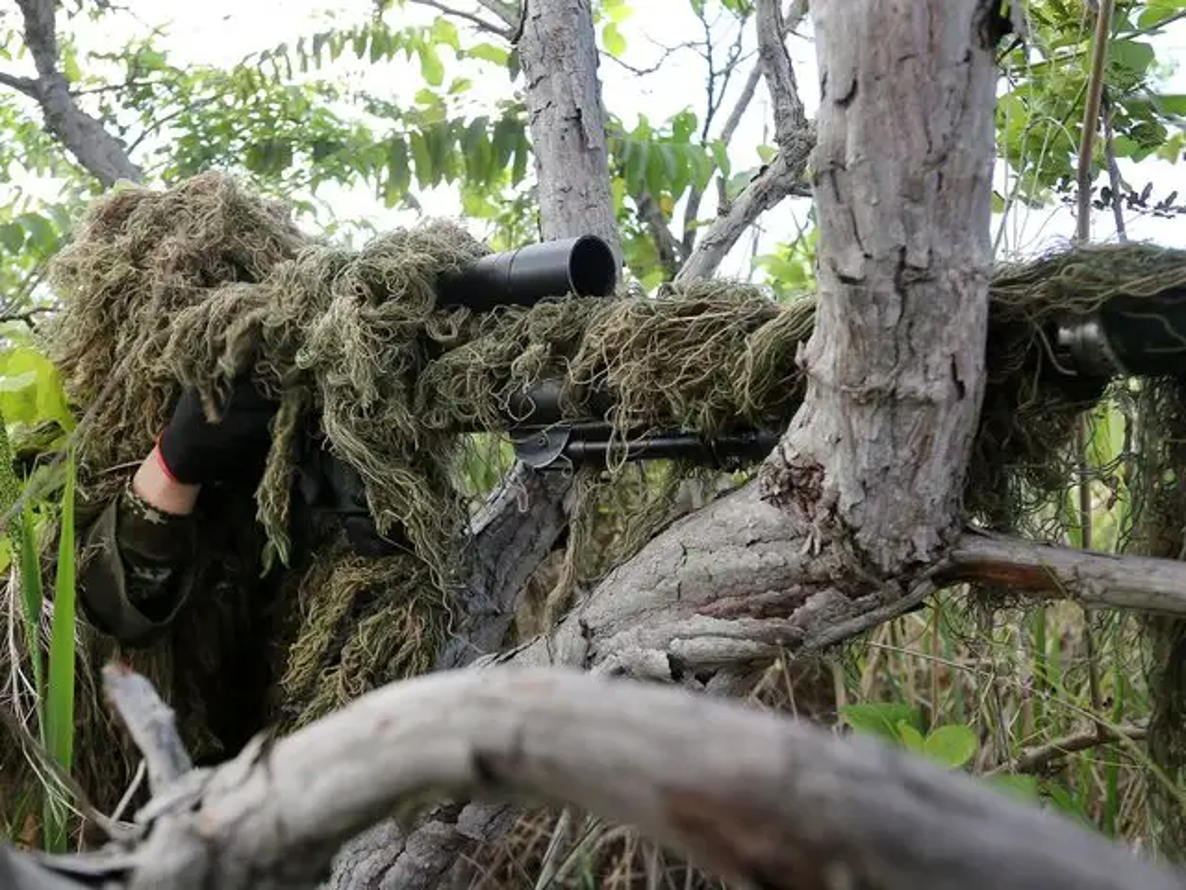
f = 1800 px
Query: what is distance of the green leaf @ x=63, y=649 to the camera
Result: 4.5 ft.
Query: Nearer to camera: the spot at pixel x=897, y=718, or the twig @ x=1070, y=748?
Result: The spot at pixel x=897, y=718.
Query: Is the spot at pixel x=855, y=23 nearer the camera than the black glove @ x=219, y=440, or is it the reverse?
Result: The spot at pixel x=855, y=23.
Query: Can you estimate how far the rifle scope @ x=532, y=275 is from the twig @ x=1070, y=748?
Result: 2.3 ft.
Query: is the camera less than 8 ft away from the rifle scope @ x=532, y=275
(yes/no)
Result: Yes.
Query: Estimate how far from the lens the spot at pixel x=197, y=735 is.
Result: 6.2 ft.
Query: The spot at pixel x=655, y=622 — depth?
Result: 4.9 ft.
